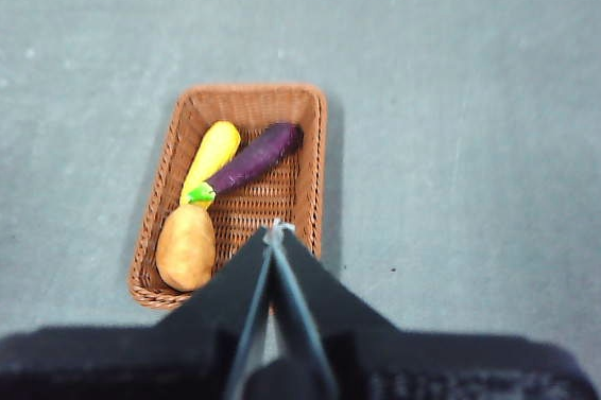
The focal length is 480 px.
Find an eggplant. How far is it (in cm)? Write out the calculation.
Pixel: (282, 137)
Endpoints: (237, 155), (254, 179)
Apparent size = sqrt((254 - 237)^2 + (179 - 155)^2) = 29 px
True size ≈ 3.3 cm
Distance = focal length * true size / apparent size = 480 * 3.3 / 29 = 54.6 cm
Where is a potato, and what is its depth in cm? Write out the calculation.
Pixel: (186, 246)
Endpoints: (185, 205), (185, 290)
Apparent size = 290 - 205 = 85 px
True size ≈ 8.5 cm
Distance = focal length * true size / apparent size = 480 * 8.5 / 85 = 48.0 cm
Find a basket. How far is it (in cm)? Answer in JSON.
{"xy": [287, 193], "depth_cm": 57.4}
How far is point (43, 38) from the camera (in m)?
0.783
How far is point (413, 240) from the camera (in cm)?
54.0
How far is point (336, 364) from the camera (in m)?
0.065
